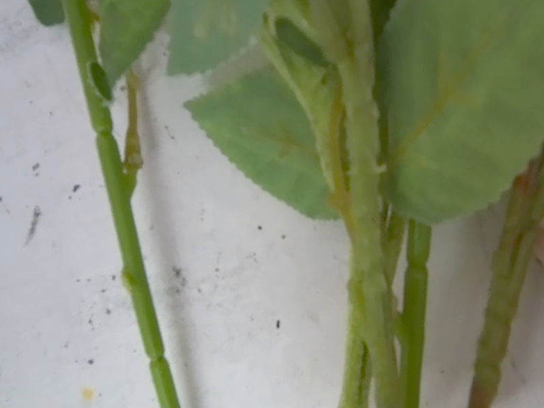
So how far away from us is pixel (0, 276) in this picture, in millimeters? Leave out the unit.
170
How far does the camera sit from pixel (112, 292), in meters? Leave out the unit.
0.153
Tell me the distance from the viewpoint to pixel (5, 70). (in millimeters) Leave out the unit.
168
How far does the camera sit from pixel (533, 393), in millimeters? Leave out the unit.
101
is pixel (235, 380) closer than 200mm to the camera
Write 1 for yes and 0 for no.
1
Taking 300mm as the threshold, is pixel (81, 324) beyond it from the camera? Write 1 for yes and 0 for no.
0
